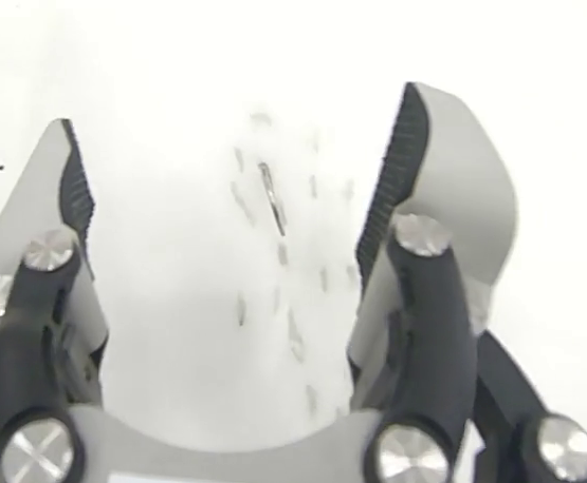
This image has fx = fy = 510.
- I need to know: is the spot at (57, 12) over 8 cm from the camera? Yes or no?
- Yes
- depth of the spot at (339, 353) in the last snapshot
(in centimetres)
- 18.0 cm
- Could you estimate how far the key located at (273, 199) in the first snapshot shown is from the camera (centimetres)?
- 18.2 cm
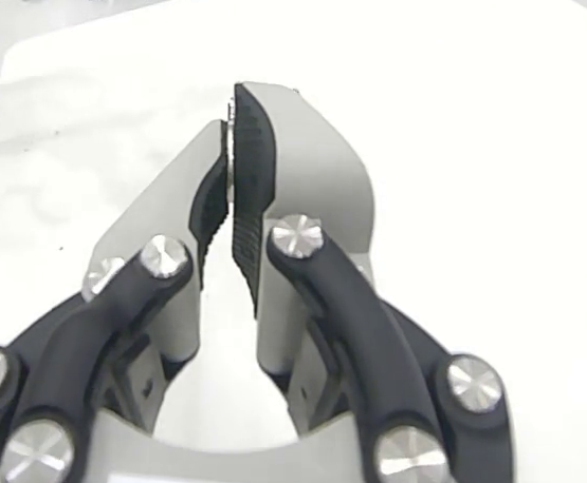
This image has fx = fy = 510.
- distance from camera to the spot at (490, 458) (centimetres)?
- 7.7 cm
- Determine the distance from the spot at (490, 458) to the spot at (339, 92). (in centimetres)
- 39.6 cm
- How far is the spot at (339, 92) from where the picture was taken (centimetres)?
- 43.9 cm
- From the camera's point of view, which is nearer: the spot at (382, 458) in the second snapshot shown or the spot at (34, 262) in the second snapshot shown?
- The spot at (382, 458) in the second snapshot shown
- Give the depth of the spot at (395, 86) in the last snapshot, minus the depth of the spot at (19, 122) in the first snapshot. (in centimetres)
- 26.2 cm
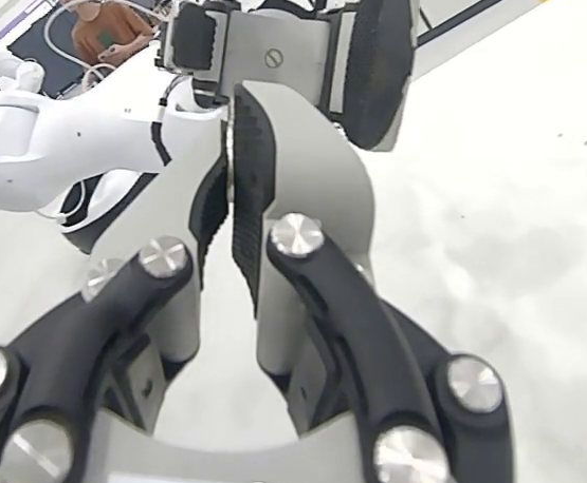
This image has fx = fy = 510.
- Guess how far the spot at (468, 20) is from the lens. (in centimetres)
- 207.0 cm
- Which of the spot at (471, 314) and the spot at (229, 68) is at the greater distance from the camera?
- The spot at (471, 314)
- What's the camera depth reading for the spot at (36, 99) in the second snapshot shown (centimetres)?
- 47.4 cm
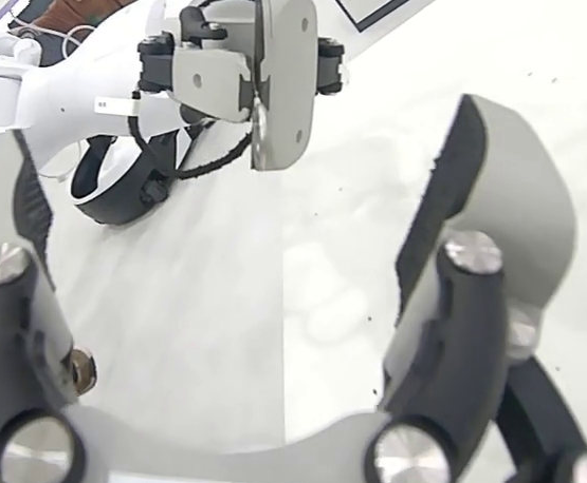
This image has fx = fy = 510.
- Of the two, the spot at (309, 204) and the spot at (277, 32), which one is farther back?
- The spot at (309, 204)
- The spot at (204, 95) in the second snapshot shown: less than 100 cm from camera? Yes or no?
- Yes
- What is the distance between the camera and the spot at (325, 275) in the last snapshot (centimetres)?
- 41.5 cm
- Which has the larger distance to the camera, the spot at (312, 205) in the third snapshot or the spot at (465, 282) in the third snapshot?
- The spot at (465, 282) in the third snapshot
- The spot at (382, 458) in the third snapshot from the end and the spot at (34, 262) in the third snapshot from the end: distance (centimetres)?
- 34.1 cm
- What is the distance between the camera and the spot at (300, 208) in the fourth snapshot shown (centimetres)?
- 48.9 cm
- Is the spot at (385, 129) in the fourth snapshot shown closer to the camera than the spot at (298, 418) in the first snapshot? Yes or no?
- No
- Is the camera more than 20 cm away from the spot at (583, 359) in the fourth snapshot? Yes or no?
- Yes
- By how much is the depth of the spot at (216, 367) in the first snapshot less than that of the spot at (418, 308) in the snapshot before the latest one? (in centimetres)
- 21.0 cm
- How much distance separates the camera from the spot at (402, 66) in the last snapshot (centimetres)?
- 50.8 cm
